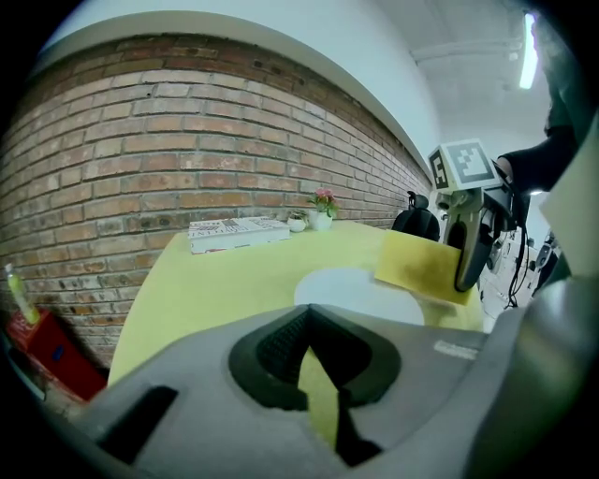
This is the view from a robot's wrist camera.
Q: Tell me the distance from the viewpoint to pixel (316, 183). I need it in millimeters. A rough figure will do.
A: approx. 604 millimeters
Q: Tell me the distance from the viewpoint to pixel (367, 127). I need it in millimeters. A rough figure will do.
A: approx. 688 millimeters
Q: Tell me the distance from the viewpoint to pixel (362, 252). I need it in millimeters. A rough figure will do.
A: approx. 334 millimeters
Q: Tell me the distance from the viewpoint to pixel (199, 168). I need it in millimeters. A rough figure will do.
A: approx. 347 millimeters
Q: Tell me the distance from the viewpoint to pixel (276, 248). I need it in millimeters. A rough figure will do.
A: approx. 318 millimeters
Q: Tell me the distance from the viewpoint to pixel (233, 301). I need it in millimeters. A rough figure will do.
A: approx. 147 millimeters
